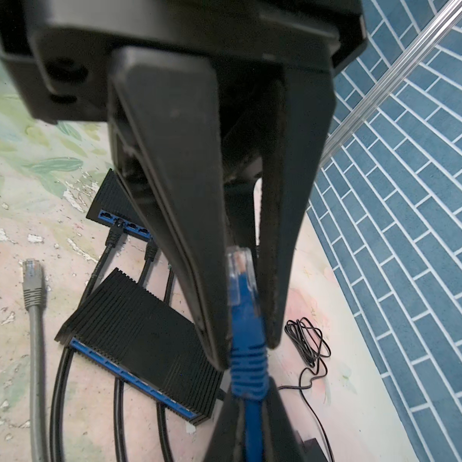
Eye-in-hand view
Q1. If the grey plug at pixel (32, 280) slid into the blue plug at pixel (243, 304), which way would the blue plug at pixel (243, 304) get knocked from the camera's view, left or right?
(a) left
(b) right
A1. (b)

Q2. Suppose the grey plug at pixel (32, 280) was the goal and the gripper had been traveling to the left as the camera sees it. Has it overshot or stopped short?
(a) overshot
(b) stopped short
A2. (b)

